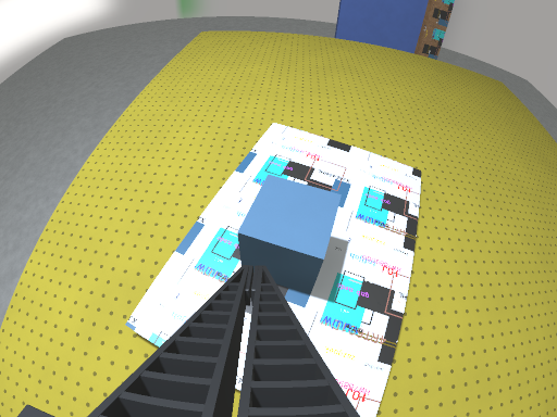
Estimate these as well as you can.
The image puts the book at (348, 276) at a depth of 18.7 cm.
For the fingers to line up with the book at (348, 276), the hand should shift 6.1 cm right.
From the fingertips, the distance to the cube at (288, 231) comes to 2.9 cm.
